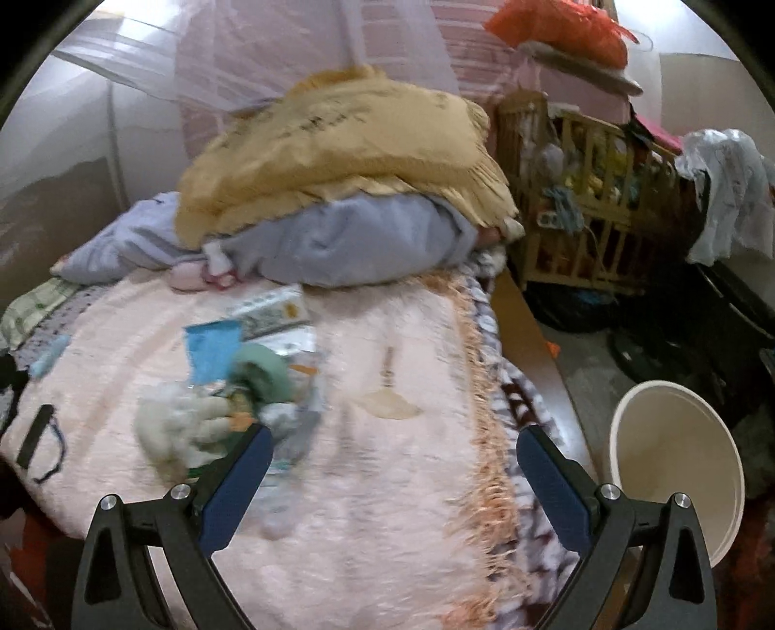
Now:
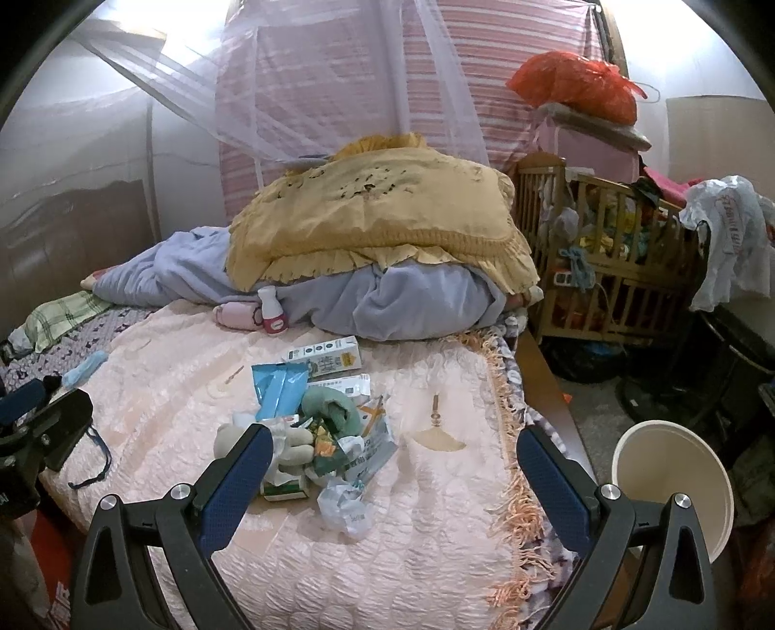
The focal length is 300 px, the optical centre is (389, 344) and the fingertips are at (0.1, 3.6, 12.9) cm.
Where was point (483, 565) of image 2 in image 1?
[436, 576]
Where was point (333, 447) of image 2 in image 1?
[249, 420]
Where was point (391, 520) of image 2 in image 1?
[321, 511]
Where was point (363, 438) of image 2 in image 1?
[293, 406]
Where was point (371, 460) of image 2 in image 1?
[300, 434]
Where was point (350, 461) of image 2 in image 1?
[279, 435]
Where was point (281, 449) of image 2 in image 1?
[194, 424]
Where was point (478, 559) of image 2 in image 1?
[428, 567]
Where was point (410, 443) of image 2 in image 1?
[353, 410]
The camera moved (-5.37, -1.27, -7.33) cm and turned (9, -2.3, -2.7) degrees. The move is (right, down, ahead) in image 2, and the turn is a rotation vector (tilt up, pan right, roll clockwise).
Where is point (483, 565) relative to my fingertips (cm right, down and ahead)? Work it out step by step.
Match in image 1: (436, 576)
Lens distortion: large, but it has little effect on this depth
With the camera's turn undone = (436, 576) rotated by (-9, 2.3, 2.7) degrees = (443, 667)
Shift in y = 667 - 565 = 102 px
Pixels from centre = 667 - 344 = 323 px
Depth = (focal length × move down - pixels from centre × move ahead) / shift = (300 × (-1.27) - 323 × (-7.33)) / 102 = (-381 - (-2367.59)) / 102 = 1986.59 / 102 = 19.5 cm
Right of the camera ≈ 8.0 cm
Down from the camera ≈ 18.9 cm
Offset = (right, down, depth) - fingertips = (8.0, 18.9, 19.5) - (0.1, 3.6, 12.9) = (7.9, 15.3, 6.6) cm
Between the fingers? no
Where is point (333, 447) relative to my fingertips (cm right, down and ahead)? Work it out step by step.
Match in image 1: (249, 420)
Lens distortion: too large to triangulate
Estimated depth ≈ 29.2 cm
Right of the camera ≈ -5.8 cm
Down from the camera ≈ 10.5 cm
Offset = (right, down, depth) - fingertips = (-5.8, 10.5, 29.2) - (0.1, 3.6, 12.9) = (-5.9, 6.9, 16.3) cm
Between the fingers? no
